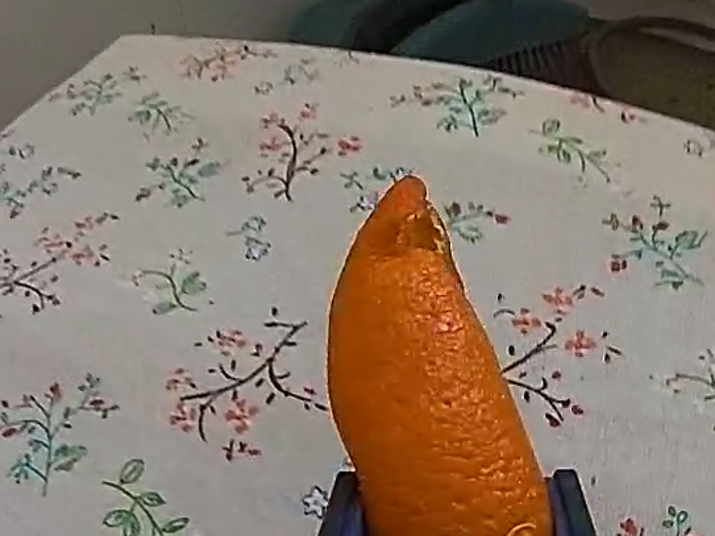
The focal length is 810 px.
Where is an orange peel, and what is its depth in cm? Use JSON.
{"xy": [441, 472], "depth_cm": 10.6}
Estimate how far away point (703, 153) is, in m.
0.338
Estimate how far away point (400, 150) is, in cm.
33.2
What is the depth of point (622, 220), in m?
0.307
